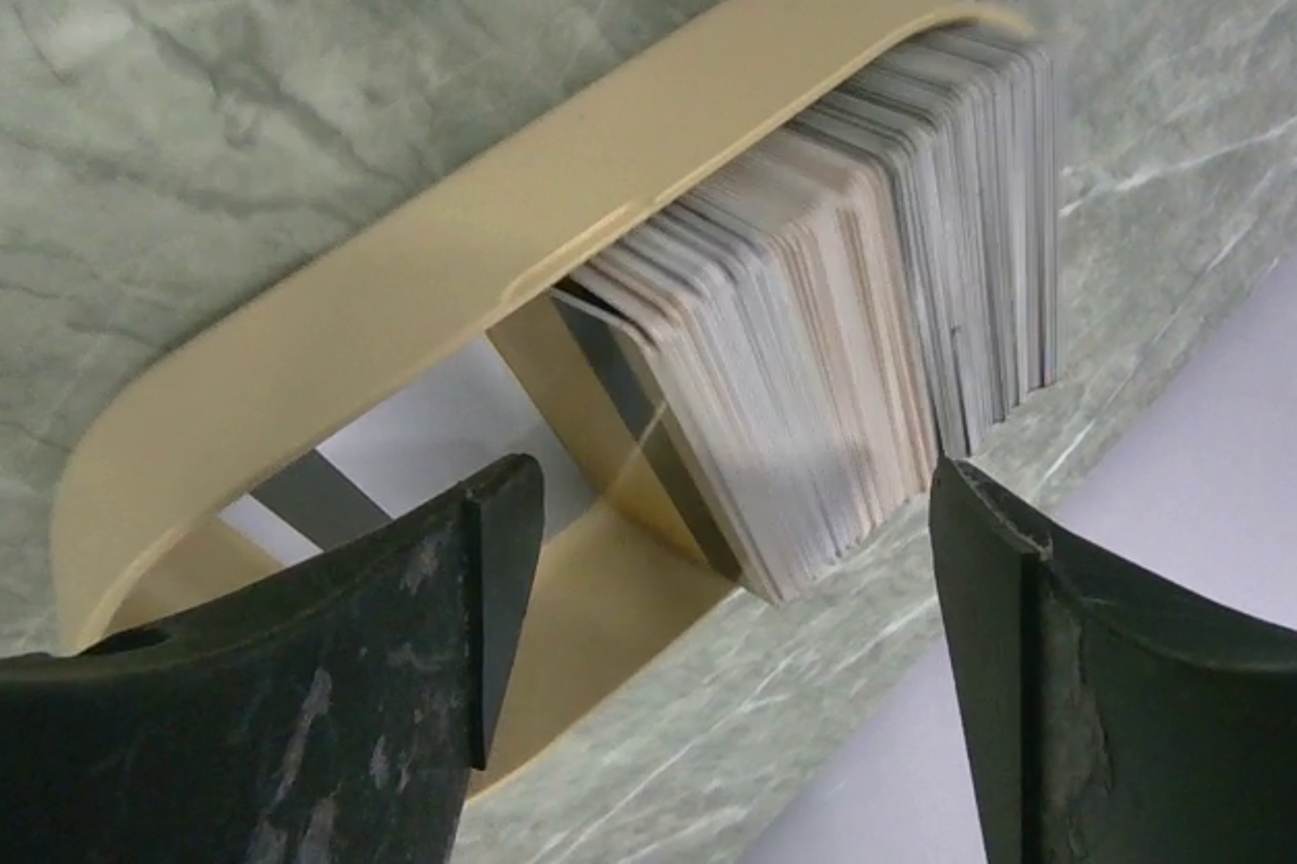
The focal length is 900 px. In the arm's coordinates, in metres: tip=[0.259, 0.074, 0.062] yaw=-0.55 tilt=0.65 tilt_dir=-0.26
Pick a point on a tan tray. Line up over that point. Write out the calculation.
Tan tray: at (340, 334)
Going straight down, the gripper lands at: (733, 475)
Error right in the picture ≈ -0.047 m
Error up in the picture ≈ 0.032 m
Picture right, in the arm's axes = (cos(yaw), sin(yaw)) = (cos(-0.55), sin(-0.55)) = (0.853, -0.523)
Picture up, in the arm's axes = (-sin(yaw), cos(yaw)) = (0.523, 0.853)
Move = error right · picture right + error up · picture up = -0.047 · (0.853, -0.523) + 0.032 · (0.523, 0.853) = (-0.023, 0.052) m
Goal = tip + move = (0.259, 0.074) + (-0.023, 0.052) = (0.236, 0.126) m
Length of the move = √((-0.023)² + 0.052²) = 0.057 m
Lined up already (within 0.02 m)? 0.057 ≥ 0.02, so no
